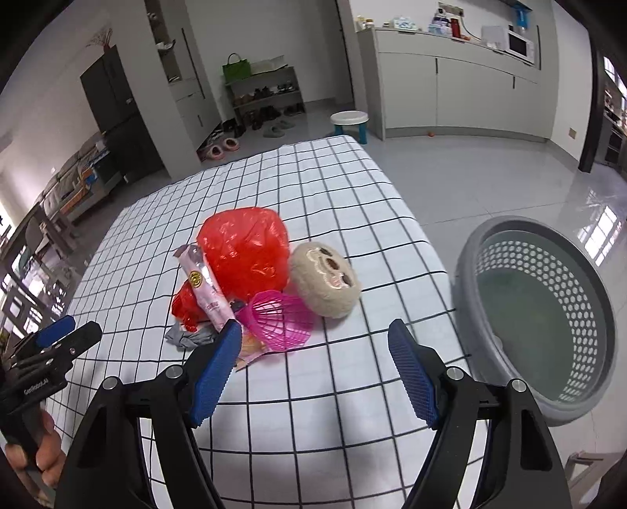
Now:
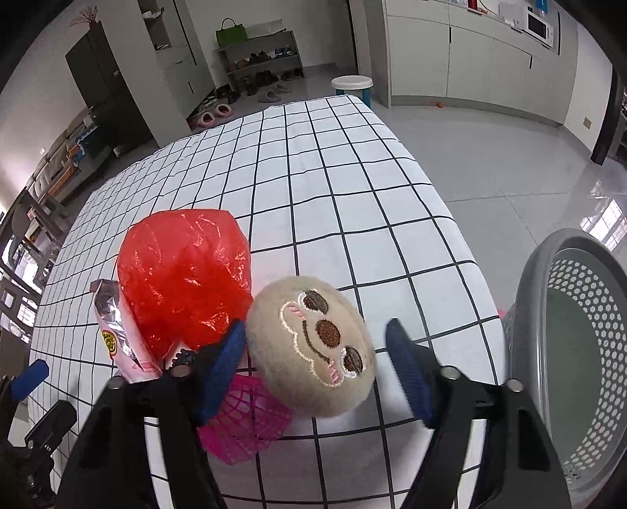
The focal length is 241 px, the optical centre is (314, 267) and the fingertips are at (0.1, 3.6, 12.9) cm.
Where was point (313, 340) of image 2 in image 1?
[324, 265]
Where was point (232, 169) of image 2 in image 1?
[259, 193]
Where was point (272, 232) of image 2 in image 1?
[295, 231]
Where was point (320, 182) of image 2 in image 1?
[324, 200]
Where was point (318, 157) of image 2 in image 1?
[322, 185]
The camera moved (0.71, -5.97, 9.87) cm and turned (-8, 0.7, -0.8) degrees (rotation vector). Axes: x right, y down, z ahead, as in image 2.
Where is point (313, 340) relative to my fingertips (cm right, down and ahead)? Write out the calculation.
In image 1: (324, 265)
Lens distortion: small
With the camera's turn undone = (324, 265) rotated by (8, -0.7, 0.8) degrees = (321, 231)
Parallax in y = 231 - 340 = -109 px
Pixels from centre = 231 - 267 = -36 px
Depth = (focal length * move down - pixels from centre * move ahead) / parallax = (241 * (-5.97) - (-36) * 9.87) / (-109) = (-1438.77 - (-355.32)) / (-109) = -1083.45 / (-109) = 9.9 cm
Right of the camera = (x - centre x) * depth / focal length = (313 - 314) * 9.9 / 241 = 0.0 cm
Down from the camera = (y - centre y) * depth / focal length = (340 - 267) * 9.9 / 241 = 3.0 cm
Offset = (right, down, depth) - fingertips = (0.0, 3.0, 9.9) - (0.1, 3.6, 12.9) = (-0.1, -0.6, -3.0) cm
Would closing now pinch that exact spot? maybe
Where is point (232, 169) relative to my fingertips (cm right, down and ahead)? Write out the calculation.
In image 1: (259, 193)
Lens distortion: too large to triangulate
Depth ≈ 27.3 cm
Right of the camera ≈ -10.4 cm
Down from the camera ≈ -12.3 cm
Offset = (right, down, depth) - fingertips = (-10.4, -12.3, 27.3) - (0.1, 3.6, 12.9) = (-10.5, -15.9, 14.4) cm
Would closing now pinch that exact spot? no
